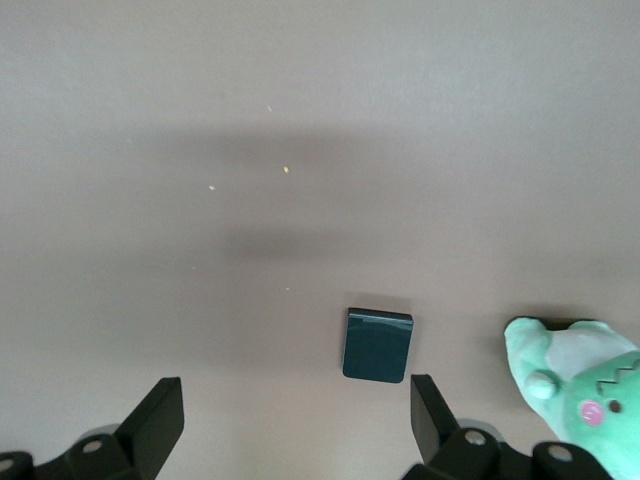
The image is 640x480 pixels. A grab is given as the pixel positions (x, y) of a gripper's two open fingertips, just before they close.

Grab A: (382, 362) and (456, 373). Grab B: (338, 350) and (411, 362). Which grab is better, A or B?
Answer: B

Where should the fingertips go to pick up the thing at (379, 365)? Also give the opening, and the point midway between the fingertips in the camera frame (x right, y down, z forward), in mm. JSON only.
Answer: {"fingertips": [[337, 340], [416, 349]], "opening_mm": 90, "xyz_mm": [61, 118, 440]}

